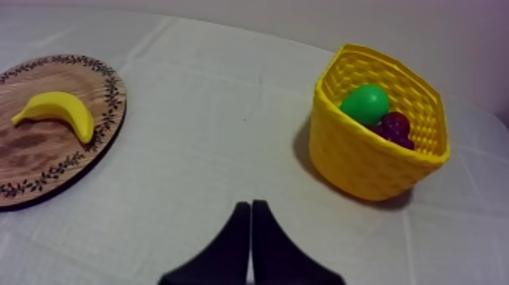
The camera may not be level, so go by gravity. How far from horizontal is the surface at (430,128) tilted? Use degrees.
74
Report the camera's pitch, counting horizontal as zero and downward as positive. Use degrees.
45
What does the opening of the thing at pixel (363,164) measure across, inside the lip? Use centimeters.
21.6
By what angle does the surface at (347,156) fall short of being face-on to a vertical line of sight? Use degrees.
82
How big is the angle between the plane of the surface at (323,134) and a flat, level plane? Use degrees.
79
